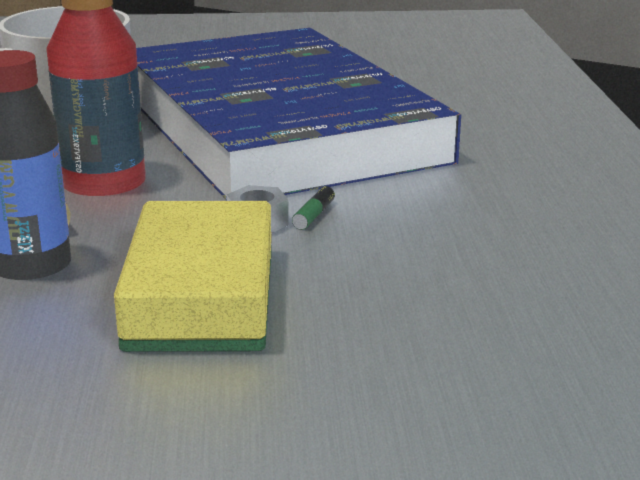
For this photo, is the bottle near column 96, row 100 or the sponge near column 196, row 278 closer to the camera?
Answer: the sponge
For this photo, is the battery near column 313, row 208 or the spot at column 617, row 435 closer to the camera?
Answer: the spot at column 617, row 435
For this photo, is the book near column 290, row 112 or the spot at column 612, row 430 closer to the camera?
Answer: the spot at column 612, row 430
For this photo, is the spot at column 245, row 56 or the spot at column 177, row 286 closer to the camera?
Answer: the spot at column 177, row 286
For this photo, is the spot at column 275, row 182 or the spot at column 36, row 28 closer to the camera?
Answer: the spot at column 275, row 182
